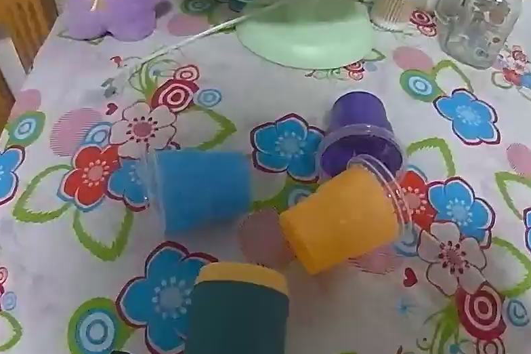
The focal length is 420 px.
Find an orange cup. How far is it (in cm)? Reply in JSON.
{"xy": [358, 211], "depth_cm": 30.2}
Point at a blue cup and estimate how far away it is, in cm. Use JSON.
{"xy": [196, 187], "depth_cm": 29.6}
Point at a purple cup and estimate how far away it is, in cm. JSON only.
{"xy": [358, 129], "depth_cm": 32.2}
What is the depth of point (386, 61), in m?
0.483
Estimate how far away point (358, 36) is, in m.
0.480
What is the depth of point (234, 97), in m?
0.420
